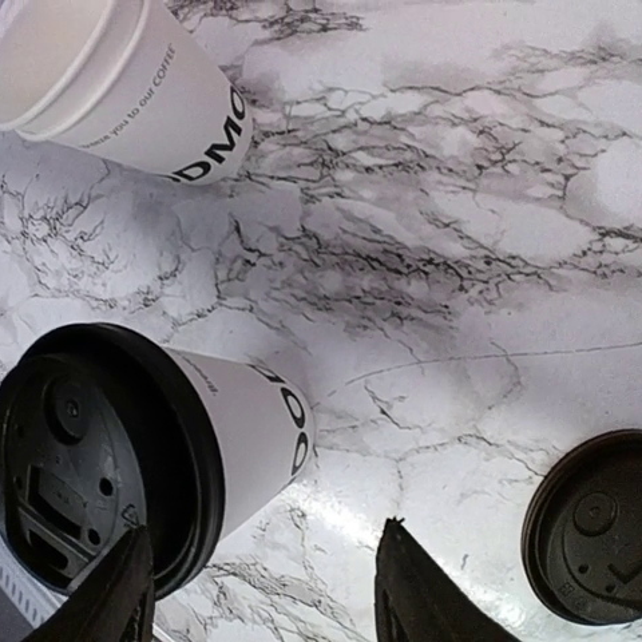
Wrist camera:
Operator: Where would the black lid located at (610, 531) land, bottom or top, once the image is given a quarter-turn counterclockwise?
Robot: top
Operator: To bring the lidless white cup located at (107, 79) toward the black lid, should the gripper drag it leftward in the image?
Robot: no
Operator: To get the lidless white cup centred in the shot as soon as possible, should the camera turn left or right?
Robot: left
